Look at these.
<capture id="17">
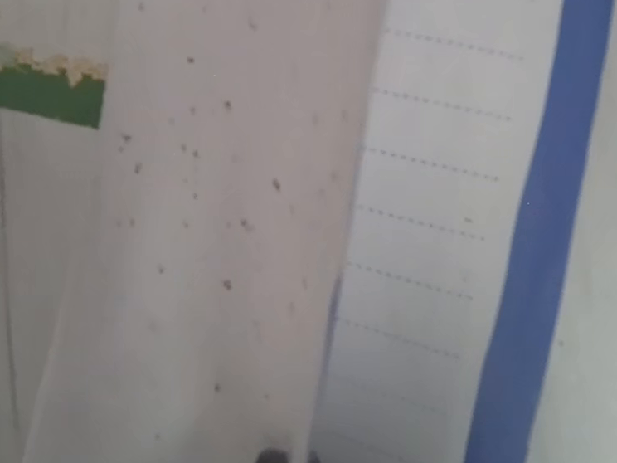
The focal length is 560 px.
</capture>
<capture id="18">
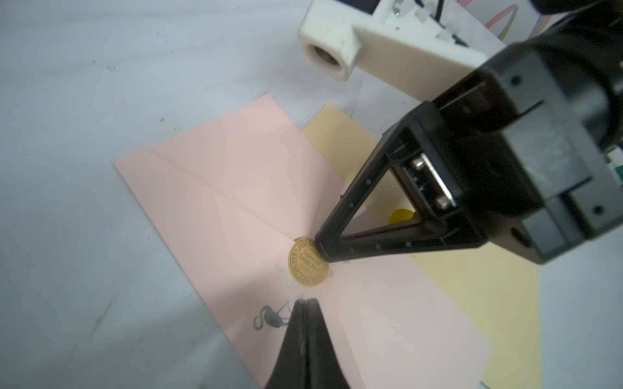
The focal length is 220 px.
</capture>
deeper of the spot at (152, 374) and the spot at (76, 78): The spot at (76, 78)
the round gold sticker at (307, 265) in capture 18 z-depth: 0.128 metres
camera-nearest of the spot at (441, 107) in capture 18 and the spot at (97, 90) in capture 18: The spot at (441, 107) in capture 18
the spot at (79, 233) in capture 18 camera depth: 0.103 metres
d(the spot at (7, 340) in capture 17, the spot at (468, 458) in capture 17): 0.090 metres
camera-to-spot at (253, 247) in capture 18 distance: 0.124 metres
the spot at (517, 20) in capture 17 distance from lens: 0.096 metres
